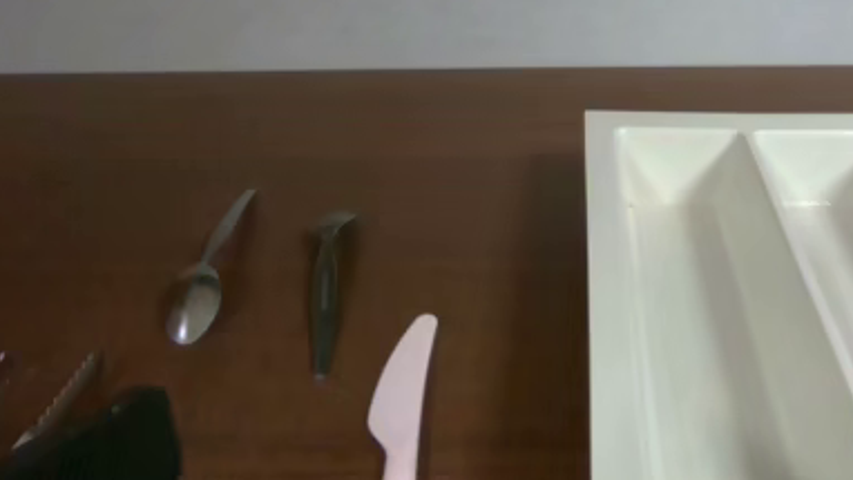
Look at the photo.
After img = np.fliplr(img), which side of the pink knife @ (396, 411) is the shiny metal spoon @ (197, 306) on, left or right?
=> right
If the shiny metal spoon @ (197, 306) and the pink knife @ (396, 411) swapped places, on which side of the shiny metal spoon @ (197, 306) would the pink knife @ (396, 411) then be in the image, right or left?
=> left
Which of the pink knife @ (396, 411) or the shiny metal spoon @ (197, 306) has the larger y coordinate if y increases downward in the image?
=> the pink knife
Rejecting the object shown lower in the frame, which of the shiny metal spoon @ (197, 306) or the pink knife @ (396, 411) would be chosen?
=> the shiny metal spoon
